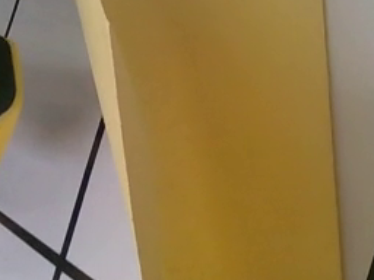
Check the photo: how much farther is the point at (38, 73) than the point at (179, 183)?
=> 0.081 m.
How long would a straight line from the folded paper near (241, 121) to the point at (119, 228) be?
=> I get 0.050 m.
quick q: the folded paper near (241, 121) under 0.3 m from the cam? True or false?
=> true
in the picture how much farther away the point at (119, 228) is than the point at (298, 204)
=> The point at (119, 228) is farther by 0.043 m.
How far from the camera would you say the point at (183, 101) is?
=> I'd estimate 0.146 m.
